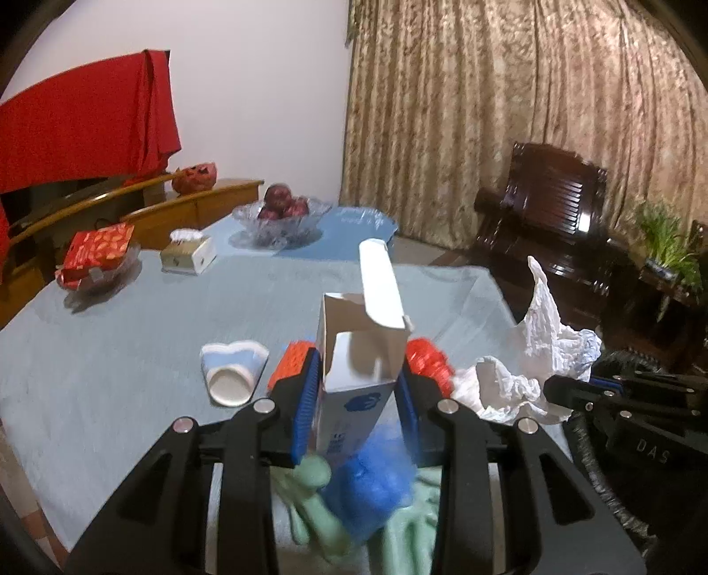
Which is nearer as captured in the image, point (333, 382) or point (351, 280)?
point (333, 382)

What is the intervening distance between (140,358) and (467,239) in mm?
2235

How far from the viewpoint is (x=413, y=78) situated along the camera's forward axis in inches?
68.95

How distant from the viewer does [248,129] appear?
1546 millimetres

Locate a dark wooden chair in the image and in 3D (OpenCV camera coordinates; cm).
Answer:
(544, 208), at (121.9, -53.4, 140.7)

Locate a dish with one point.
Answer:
(112, 275)

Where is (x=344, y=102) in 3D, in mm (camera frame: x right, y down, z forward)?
(-126, -1804, 2171)

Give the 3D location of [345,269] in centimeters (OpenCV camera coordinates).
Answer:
(-2.2, -3.9, 51.8)

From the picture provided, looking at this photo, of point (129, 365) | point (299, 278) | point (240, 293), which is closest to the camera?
point (129, 365)

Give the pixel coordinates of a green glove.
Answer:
(309, 482)

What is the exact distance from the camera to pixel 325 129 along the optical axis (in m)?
2.141

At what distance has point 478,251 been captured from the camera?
1.260 m

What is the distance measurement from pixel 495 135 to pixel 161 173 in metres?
2.135

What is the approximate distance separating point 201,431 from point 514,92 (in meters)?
2.276

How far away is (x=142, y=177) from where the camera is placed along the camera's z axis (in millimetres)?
840

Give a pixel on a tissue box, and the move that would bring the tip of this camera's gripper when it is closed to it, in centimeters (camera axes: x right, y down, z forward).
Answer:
[188, 252], offset (-36.3, -11.6, 37.0)

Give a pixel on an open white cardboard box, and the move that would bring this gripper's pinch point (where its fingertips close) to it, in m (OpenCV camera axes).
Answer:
(360,354), offset (0.002, -0.011, -0.032)

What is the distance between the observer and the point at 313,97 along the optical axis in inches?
73.25

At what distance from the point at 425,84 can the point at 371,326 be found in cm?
243.0

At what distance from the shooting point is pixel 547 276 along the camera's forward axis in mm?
1055

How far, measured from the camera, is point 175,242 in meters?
0.518

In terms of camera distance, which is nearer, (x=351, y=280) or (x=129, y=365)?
(x=129, y=365)

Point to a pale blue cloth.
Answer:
(110, 354)
